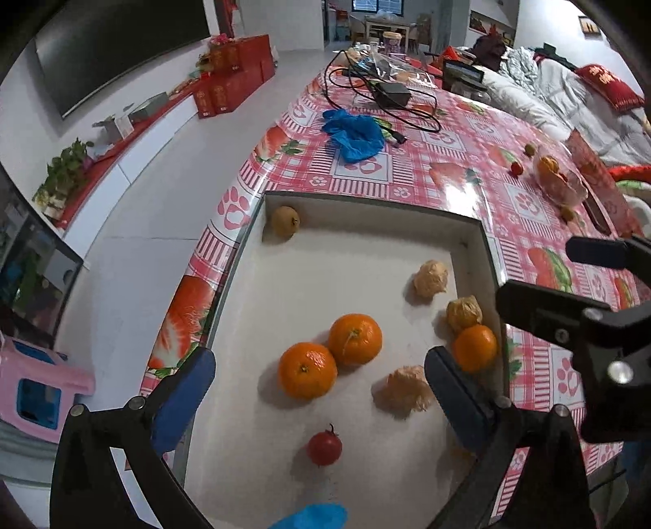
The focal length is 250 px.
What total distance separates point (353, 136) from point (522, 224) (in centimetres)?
26.1

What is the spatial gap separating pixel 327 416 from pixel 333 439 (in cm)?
2.3

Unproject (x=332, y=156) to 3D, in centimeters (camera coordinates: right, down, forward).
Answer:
(1.7, -16.0, 30.1)

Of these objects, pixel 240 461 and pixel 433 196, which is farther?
pixel 433 196

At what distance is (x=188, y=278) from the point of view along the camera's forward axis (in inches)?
7.09

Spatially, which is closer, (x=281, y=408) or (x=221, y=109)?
(x=281, y=408)

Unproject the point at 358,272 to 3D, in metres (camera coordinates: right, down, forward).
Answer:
(0.033, -0.004, 0.210)

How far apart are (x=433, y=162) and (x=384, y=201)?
16.1 centimetres

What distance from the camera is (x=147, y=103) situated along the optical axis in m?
1.13

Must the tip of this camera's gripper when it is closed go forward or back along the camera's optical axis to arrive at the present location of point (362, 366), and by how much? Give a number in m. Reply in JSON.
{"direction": "forward", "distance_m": 0.040}

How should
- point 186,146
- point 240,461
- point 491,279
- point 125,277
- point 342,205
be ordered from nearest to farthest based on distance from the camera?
point 240,461 → point 491,279 → point 342,205 → point 125,277 → point 186,146

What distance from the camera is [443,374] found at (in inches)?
3.36

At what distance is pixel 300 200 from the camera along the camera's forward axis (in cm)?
21.8

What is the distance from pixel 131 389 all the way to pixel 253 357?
0.88 m

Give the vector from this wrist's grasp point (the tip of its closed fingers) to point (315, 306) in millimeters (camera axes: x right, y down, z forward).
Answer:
(-2, -12, 66)

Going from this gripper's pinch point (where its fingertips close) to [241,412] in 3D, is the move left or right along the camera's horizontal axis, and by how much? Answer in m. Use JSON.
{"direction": "left", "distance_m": 0.056}

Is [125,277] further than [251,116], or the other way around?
[251,116]

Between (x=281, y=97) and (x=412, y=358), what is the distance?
88.24 inches

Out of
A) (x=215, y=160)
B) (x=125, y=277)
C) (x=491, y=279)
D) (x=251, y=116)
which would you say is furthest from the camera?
(x=251, y=116)

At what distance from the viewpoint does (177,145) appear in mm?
1388

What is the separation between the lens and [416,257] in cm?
21.5

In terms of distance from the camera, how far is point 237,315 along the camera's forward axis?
19.2 centimetres

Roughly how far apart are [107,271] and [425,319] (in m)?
1.34

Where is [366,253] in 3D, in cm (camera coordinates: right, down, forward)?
(4.2, -2.1, 21.9)

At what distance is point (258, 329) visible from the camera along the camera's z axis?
0.618ft

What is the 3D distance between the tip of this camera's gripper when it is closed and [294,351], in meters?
0.03

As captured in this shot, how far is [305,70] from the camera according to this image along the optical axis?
2.19 m
